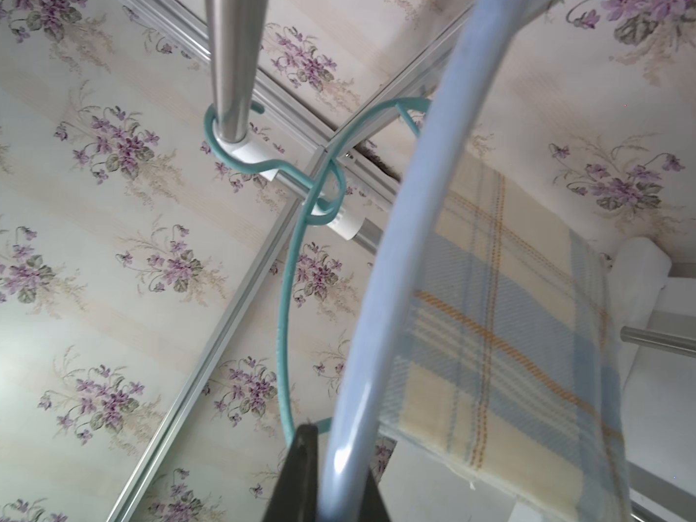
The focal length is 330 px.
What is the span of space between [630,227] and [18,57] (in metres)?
0.872

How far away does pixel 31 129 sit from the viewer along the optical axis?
44.5 cm

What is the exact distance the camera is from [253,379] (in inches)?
23.38

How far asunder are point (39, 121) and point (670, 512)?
2.846 ft

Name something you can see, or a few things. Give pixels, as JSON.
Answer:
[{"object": "pale blue hanger", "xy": [415, 215]}]

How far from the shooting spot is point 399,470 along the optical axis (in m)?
0.605

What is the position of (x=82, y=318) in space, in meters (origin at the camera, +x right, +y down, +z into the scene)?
(-0.417, 0.084, 0.481)

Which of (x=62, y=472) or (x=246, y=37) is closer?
(x=246, y=37)

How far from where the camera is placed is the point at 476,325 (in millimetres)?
255

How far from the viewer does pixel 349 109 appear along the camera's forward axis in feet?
1.743

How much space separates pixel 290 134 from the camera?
59.1cm

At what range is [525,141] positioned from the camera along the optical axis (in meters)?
0.426

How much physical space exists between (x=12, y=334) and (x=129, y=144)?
0.316 meters

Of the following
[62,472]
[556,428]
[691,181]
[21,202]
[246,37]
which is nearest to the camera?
[246,37]

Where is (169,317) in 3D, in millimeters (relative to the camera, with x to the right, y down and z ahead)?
(-301, 89, 531)

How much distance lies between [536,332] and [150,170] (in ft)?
1.841

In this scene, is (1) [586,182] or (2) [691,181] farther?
(1) [586,182]

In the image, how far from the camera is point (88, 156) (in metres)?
0.475
